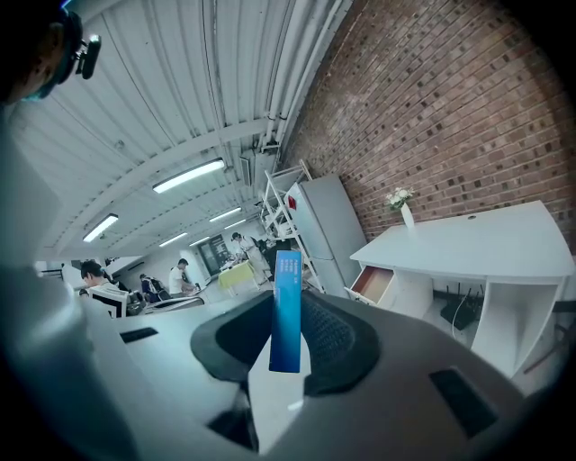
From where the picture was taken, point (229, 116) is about 161.5 cm away.
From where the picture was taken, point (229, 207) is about 461.8 cm away.
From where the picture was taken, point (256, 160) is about 253.6 cm away.
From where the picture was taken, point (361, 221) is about 153.7 cm away.
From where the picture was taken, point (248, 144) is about 243.8 cm away.
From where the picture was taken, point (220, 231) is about 455.0 cm away.
